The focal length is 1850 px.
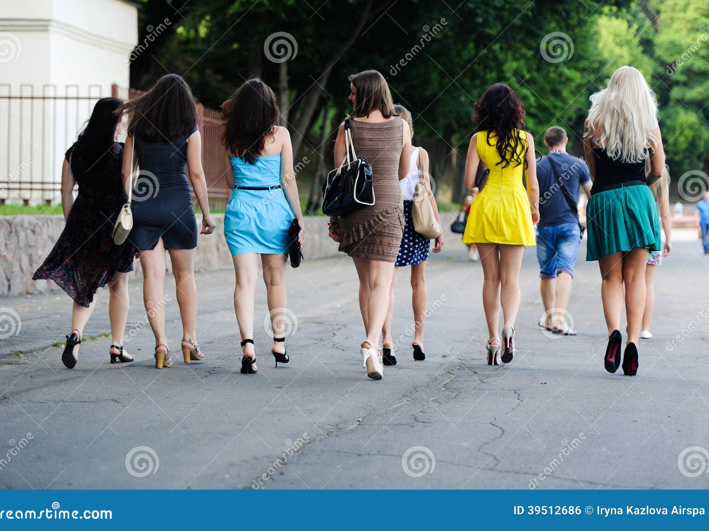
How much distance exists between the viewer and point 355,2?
38.9 m

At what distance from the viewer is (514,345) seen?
570 inches

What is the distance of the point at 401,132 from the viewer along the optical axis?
12.1m

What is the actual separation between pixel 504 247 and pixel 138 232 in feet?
8.79

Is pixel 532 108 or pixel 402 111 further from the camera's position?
pixel 532 108

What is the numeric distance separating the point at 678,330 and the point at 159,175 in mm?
7226

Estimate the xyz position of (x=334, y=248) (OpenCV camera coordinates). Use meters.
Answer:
(-0.47, -0.39, 42.50)

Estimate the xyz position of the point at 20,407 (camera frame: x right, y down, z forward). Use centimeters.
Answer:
(-177, 75, 981)

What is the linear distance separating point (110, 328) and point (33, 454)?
29.3 ft

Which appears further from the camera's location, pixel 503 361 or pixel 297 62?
pixel 297 62

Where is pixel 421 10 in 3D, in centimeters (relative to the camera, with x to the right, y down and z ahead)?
(151, -573, 4157)

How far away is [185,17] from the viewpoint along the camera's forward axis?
1898 inches

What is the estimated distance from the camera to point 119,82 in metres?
40.8

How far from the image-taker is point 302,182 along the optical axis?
71120 millimetres

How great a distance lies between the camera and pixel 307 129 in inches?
1927

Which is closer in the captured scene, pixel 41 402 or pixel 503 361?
pixel 41 402

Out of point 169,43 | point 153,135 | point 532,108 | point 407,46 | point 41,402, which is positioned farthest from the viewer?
point 532,108

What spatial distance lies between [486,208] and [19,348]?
3.70 metres

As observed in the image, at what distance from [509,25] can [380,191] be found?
31.2m

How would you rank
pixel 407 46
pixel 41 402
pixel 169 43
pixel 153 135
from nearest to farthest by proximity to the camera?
1. pixel 41 402
2. pixel 153 135
3. pixel 407 46
4. pixel 169 43

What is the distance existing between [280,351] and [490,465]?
4942 millimetres

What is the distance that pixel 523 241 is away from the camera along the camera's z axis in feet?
42.4

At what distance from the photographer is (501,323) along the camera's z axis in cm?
1797
